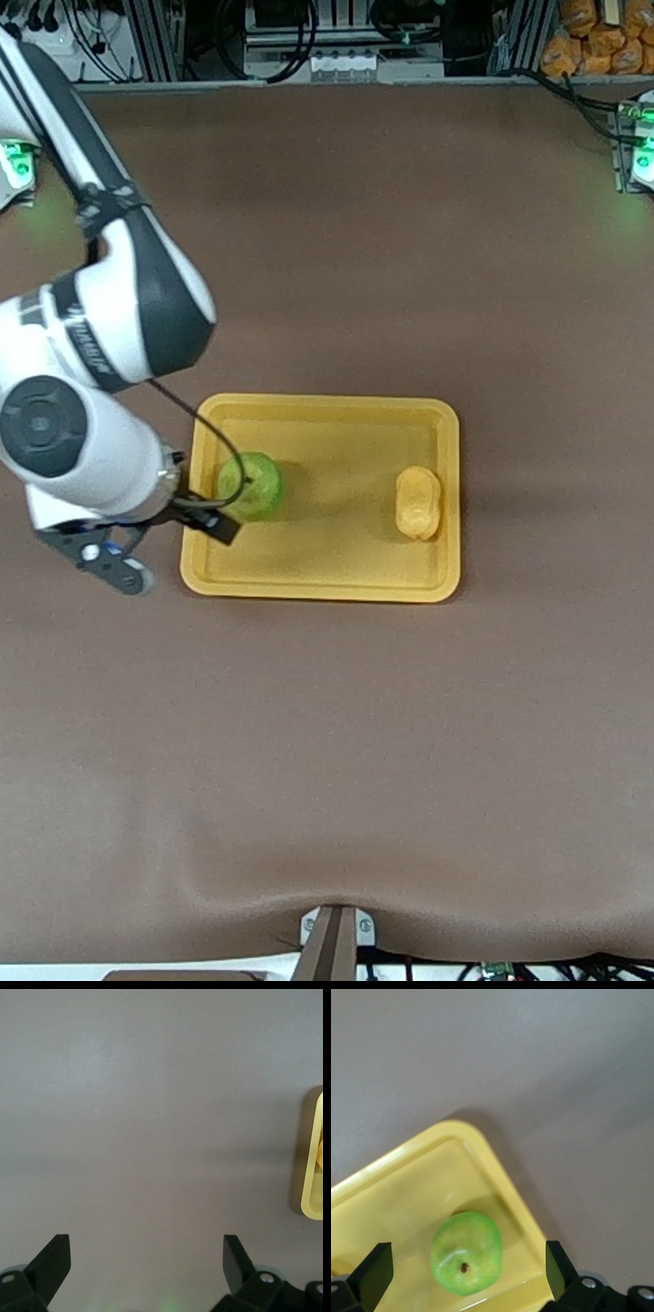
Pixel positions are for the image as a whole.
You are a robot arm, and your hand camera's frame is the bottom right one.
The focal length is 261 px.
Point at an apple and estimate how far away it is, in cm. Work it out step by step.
Pixel: (466, 1253)
Edges: (466, 1211), (466, 1295)
Span in pixels = 1295 - 1211 = 84 px
Real span: about 8.4 cm
Distance from the camera = focal length * real span / span in pixels = 261 * 8.4 / 84 = 26.1 cm
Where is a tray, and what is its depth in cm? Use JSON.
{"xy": [371, 1191], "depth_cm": 30.3}
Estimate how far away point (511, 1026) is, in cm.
25.2
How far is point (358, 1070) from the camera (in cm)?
26.6
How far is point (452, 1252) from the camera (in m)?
0.253
